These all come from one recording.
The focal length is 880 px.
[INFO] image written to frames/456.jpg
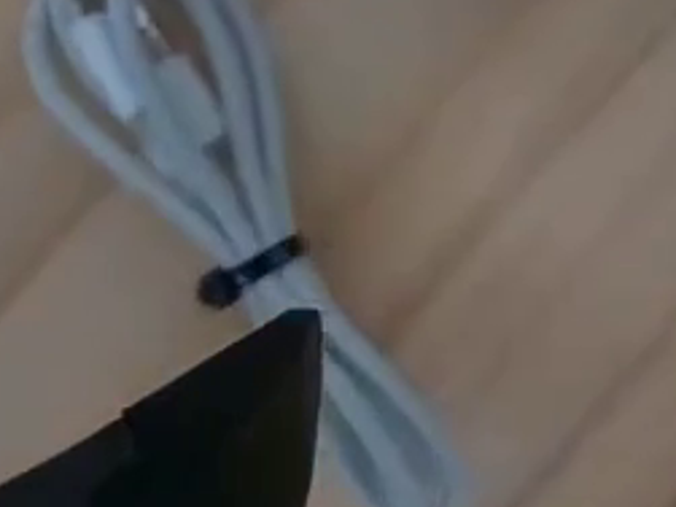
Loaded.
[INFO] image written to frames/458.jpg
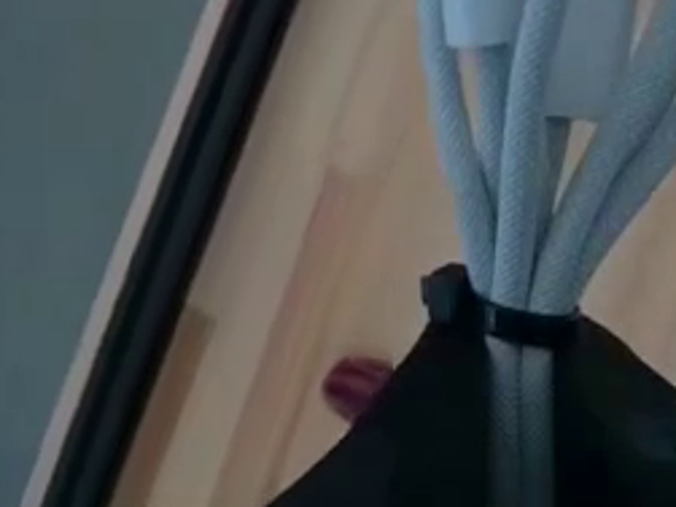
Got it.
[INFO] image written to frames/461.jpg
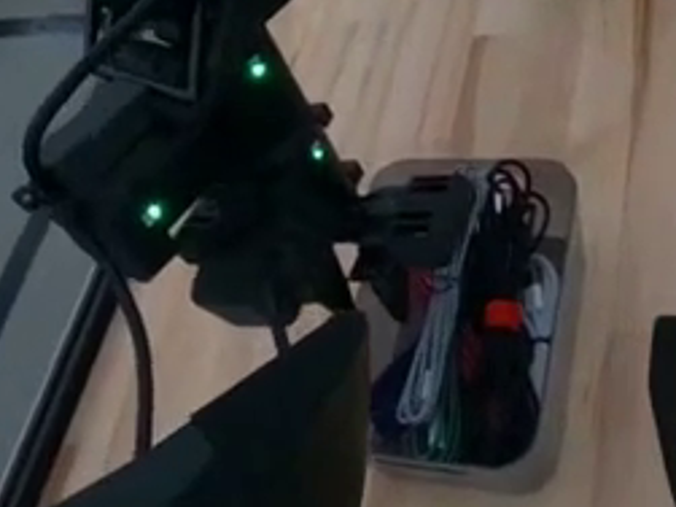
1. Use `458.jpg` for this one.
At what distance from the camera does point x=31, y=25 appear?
1.508 m
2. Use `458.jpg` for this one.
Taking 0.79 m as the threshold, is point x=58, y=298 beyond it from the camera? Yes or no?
Yes
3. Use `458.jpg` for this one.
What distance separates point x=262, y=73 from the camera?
0.364 m
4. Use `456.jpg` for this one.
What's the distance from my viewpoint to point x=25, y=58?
0.153 m
